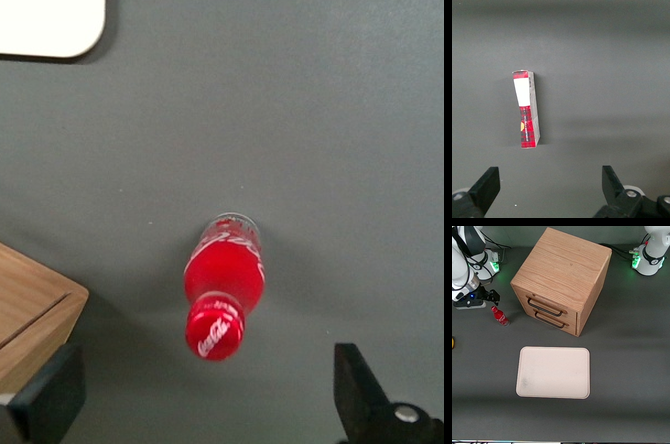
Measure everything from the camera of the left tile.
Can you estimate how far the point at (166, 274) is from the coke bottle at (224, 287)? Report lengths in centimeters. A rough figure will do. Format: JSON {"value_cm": 16}
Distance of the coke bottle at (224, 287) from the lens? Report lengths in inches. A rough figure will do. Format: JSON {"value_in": 9}
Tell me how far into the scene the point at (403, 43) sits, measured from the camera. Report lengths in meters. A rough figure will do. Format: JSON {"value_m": 0.34}
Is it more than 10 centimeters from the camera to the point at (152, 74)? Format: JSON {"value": true}
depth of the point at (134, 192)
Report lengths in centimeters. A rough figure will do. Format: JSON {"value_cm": 37}
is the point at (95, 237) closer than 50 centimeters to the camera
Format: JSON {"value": true}
